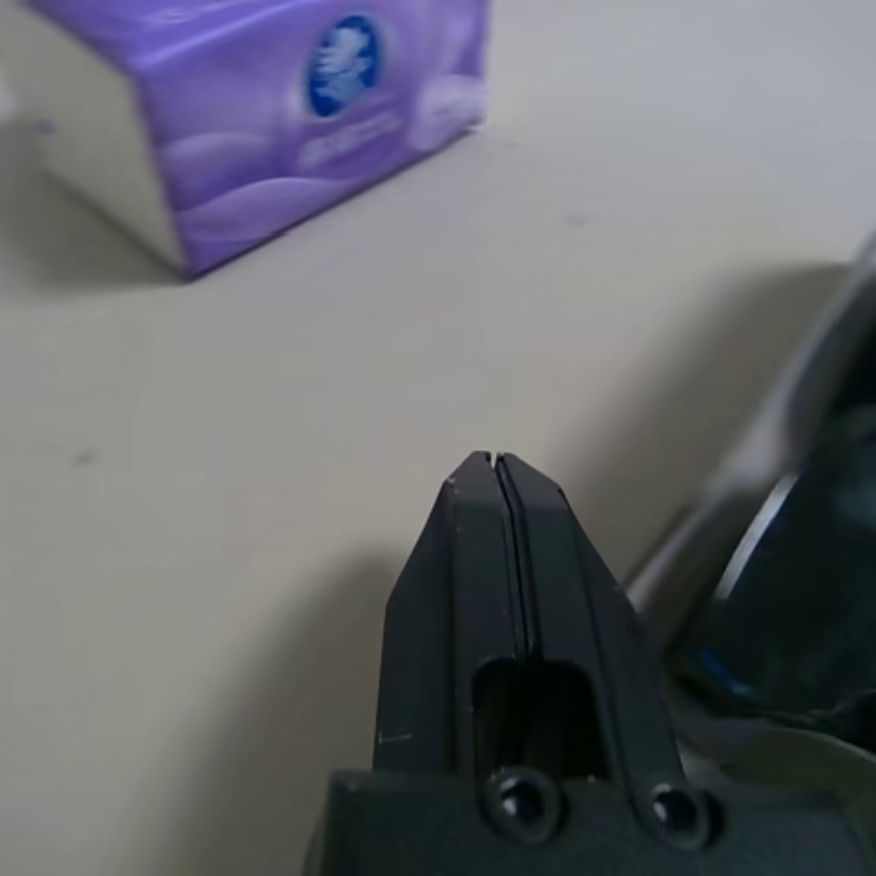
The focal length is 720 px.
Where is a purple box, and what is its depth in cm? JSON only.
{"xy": [281, 119], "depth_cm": 19.0}
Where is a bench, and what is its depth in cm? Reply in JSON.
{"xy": [261, 418], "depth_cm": 17.4}
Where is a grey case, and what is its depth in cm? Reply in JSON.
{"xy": [701, 548], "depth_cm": 14.9}
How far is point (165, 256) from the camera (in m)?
0.20
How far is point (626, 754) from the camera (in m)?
0.07
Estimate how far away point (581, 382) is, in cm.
17.9
